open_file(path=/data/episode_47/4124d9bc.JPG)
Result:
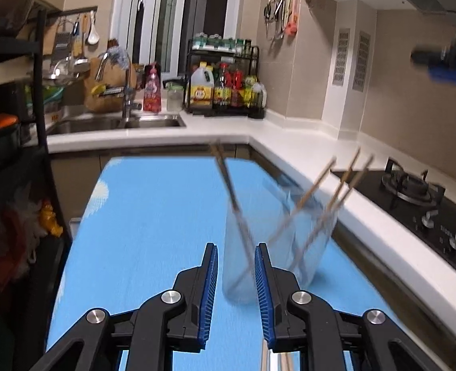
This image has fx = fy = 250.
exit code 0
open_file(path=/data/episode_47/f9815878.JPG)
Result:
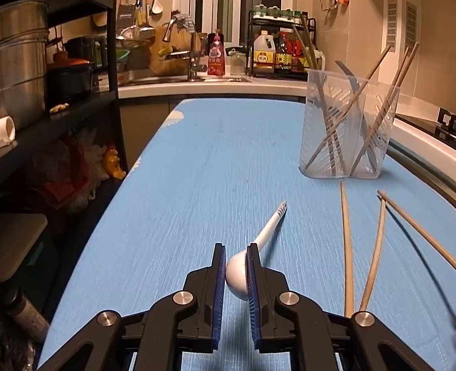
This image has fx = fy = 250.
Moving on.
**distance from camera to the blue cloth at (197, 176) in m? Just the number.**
0.345

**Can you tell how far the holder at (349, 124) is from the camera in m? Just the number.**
0.318

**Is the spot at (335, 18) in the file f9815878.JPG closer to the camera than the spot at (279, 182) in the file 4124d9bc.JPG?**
No

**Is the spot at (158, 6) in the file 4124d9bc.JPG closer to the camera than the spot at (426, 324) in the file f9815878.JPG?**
No

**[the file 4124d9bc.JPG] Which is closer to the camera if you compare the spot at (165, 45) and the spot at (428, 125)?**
spot at (428, 125)

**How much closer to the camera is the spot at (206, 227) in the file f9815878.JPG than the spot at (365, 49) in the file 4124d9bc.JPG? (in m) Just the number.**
0.663

